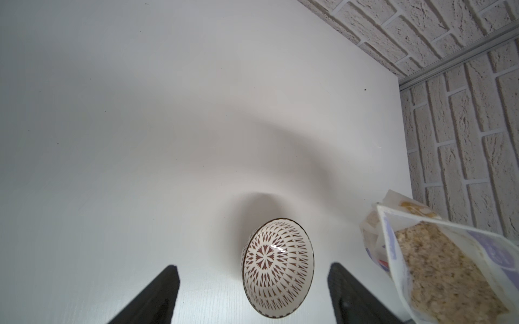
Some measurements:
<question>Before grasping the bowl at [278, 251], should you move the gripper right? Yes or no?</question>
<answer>Yes</answer>
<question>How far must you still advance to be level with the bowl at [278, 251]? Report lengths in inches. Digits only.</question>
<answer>5.1</answer>
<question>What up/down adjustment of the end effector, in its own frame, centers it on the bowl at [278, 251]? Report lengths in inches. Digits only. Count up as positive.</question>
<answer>-5.8</answer>
